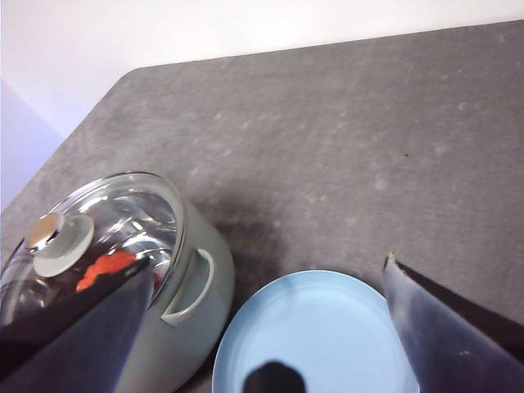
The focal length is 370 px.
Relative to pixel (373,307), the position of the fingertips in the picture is higher.
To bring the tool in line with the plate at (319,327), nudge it right.
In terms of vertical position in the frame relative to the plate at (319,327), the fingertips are further up.
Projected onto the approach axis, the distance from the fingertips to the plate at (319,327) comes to 20 centimetres.
